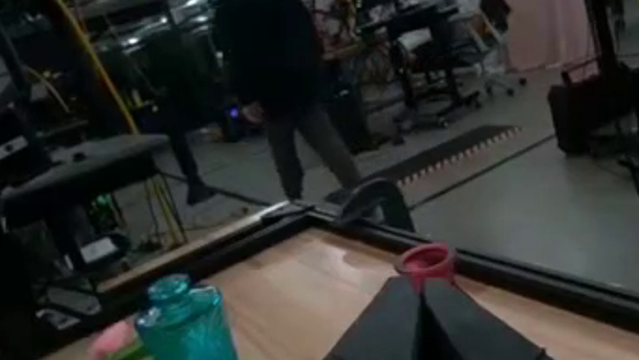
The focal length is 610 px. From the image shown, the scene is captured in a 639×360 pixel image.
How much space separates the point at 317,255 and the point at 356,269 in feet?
0.273

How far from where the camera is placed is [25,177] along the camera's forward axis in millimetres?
544

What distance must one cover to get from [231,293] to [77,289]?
210 mm

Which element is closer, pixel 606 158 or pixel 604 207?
pixel 604 207

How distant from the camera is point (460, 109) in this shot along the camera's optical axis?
499.0 cm

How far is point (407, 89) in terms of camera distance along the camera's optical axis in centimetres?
501.6

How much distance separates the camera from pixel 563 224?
2451mm

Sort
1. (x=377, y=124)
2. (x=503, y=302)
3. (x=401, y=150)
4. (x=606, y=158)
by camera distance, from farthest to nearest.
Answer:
(x=377, y=124)
(x=401, y=150)
(x=606, y=158)
(x=503, y=302)

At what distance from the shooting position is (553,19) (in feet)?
16.776

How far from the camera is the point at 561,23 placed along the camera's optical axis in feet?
16.707

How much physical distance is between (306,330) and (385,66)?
15.960 ft

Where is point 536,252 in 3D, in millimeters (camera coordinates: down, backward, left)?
(281, -2299, -845)

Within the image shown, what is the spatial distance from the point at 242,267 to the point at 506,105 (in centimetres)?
424.6

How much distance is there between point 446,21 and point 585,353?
480.5 cm

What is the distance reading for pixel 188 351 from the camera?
1.526ft

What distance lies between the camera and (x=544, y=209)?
2.655 metres

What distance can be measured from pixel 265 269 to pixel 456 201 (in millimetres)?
2478

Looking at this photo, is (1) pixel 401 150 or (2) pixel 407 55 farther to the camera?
(2) pixel 407 55

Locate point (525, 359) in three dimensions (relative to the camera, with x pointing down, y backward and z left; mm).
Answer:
(21, -70, -25)

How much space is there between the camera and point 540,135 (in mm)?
3657

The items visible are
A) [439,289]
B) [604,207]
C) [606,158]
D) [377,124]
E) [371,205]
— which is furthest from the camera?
[377,124]

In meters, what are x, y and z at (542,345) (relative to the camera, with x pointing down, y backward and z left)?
(0.115, -0.407, -0.154)

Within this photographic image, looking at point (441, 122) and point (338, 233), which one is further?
point (441, 122)
